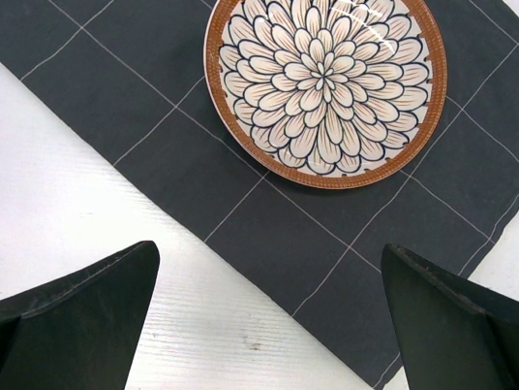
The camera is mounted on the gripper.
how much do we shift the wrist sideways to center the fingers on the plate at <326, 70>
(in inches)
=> 1.7 in to the right.
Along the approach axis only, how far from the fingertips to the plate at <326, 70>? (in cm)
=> 22.5 cm.
